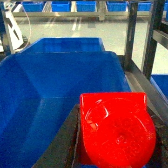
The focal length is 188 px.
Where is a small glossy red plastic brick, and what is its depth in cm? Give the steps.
Location: (115, 133)
Edges: (81, 132), (155, 132)
Apparent size = 155 − 81 = 74 px
True size ≈ 2.8 cm
Depth = focal length × true size ÷ apparent size = 188 × 2.8 ÷ 74 = 7.1 cm
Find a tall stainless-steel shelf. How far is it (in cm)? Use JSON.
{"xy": [154, 35], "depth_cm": 93.5}
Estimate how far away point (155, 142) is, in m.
0.071
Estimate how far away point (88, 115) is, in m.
0.075
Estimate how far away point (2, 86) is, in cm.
49.7
